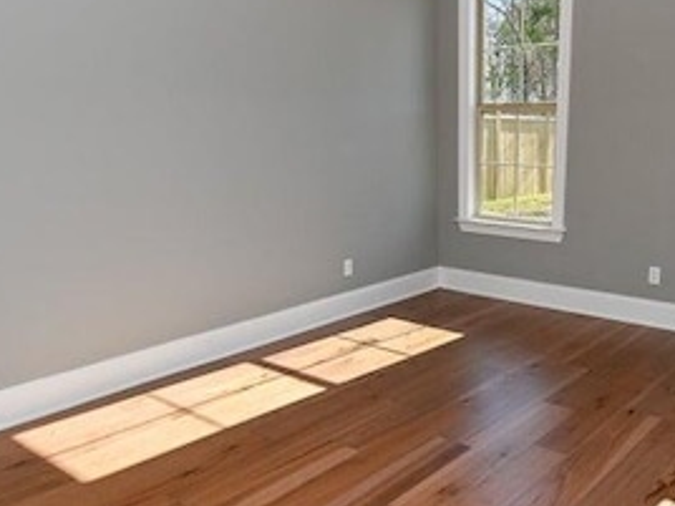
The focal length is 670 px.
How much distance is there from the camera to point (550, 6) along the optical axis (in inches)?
176

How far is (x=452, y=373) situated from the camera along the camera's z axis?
3520 millimetres

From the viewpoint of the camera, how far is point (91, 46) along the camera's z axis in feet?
11.0

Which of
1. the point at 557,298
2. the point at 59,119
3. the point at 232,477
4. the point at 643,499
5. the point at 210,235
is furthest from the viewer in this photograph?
the point at 557,298

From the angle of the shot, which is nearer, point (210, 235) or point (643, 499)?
point (643, 499)

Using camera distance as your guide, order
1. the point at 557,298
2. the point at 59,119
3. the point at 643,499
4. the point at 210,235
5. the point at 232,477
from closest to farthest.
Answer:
the point at 643,499 → the point at 232,477 → the point at 59,119 → the point at 210,235 → the point at 557,298

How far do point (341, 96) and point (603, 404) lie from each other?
2.56m

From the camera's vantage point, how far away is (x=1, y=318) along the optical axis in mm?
3185

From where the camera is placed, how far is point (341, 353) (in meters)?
3.95

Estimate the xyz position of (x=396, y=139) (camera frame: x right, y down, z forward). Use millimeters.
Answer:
(463, -801, 4866)

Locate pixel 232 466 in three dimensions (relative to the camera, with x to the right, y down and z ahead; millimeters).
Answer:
(-392, 857, 2698)

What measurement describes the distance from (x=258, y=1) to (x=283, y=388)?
2.14 metres

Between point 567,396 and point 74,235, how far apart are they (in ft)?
8.11

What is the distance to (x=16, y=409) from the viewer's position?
3.24m

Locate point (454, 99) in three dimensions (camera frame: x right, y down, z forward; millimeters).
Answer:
(911, -1136, 5013)

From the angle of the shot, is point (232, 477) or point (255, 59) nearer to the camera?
point (232, 477)

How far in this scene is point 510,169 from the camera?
15.9 ft

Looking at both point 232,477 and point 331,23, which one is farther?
point 331,23

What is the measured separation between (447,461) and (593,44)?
293 cm

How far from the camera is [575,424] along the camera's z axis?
2.83m

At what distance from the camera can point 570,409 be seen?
299 cm

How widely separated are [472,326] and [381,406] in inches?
54.6

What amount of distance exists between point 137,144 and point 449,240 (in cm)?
255
